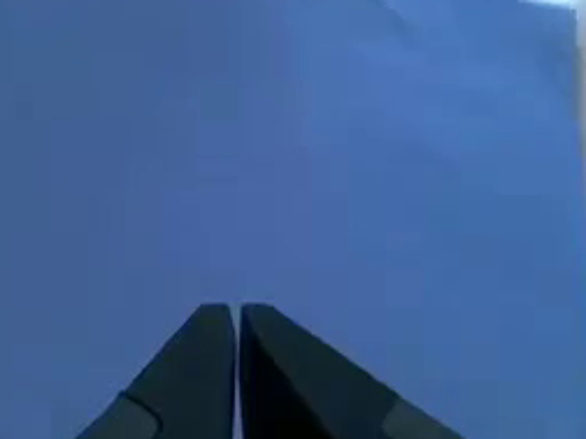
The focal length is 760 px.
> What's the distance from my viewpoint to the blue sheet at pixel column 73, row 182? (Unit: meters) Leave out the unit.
0.206
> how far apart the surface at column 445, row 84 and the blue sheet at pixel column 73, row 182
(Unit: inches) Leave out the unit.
5.1
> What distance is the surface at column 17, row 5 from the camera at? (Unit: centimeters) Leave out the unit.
24.6
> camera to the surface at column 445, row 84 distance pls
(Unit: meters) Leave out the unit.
0.263
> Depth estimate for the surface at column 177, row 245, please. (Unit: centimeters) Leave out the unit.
20.1
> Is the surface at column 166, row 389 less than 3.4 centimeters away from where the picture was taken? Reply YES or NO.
NO
